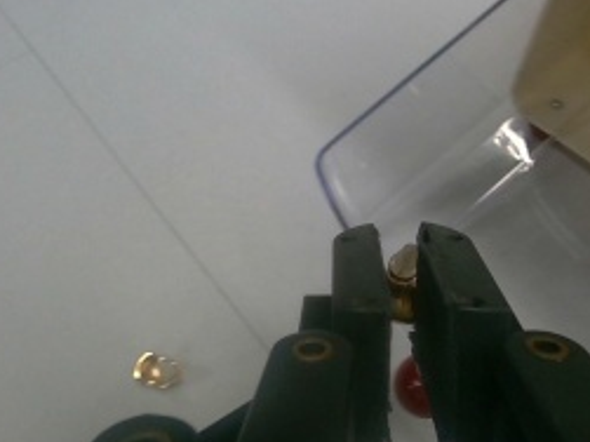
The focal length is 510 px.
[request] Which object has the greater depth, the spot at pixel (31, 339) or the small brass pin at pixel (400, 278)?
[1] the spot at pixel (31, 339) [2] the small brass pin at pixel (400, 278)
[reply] 1
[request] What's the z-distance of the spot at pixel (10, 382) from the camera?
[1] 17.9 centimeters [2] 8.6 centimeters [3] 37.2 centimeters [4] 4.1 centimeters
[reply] 1
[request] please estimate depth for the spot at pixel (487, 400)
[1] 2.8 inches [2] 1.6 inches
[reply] 1
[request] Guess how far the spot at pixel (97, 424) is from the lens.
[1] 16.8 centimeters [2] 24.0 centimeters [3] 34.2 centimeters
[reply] 1
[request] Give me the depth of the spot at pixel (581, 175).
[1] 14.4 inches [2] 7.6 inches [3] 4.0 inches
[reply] 2
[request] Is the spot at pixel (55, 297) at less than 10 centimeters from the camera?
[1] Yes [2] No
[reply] 2
